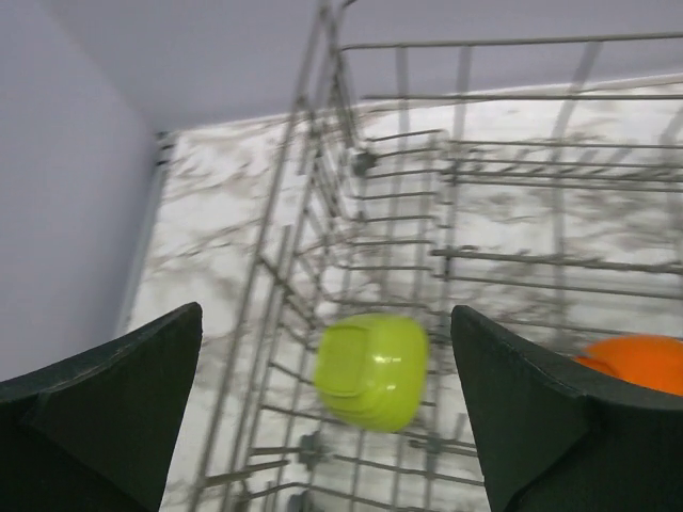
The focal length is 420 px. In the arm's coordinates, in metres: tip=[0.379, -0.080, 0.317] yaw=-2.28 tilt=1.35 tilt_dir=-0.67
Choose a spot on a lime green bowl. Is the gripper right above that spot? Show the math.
Lime green bowl: pixel (370, 365)
Spot straight below the gripper: (380, 398)
Gap right in the image ≈ -0.006 m
Gap up in the image ≈ 0.025 m
Image right, in the arm's axes = (cos(yaw), sin(yaw)) = (cos(-2.28), sin(-2.28)) = (-0.651, -0.759)
Image up, in the arm's axes = (-sin(yaw), cos(yaw)) = (0.759, -0.651)
Move = gap right × image right + gap up × image up = -0.006 × (-0.651, -0.759) + 0.025 × (0.759, -0.651) = (0.023, -0.012) m
New position = tip + move = (0.379, -0.080) + (0.023, -0.012) = (0.402, -0.092) m
Distance to move = √(0.023² + (-0.012)²) = 0.026 m
Lined up (within 0.02 m)? 0.026 ≥ 0.02, so no
